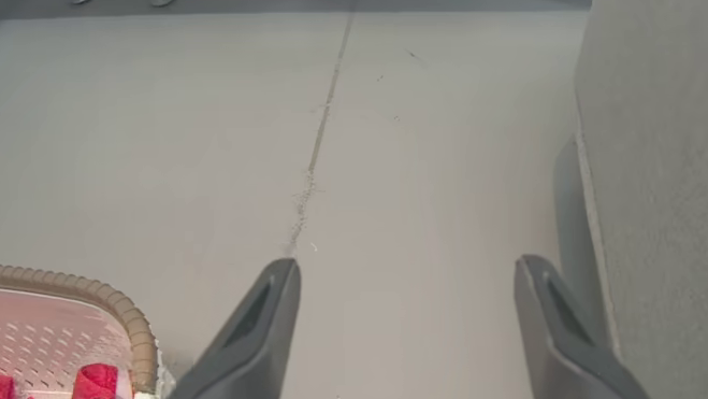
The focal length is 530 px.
Question: What's the camera depth reading for point <602, 134>?
Answer: 10.8 inches.

Question: Depth-wise, which is further back, point <213, 265> or point <612, 60>?
Answer: Point <213, 265>.

Question: need distance point <488, 16> to point <178, 4>
Answer: 15.3 inches.

Question: distance camera point <338, 138>
Answer: 20.3 inches.

Question: Checking: how far is point <488, 16> from my camera right now?
Answer: 23.7 inches.

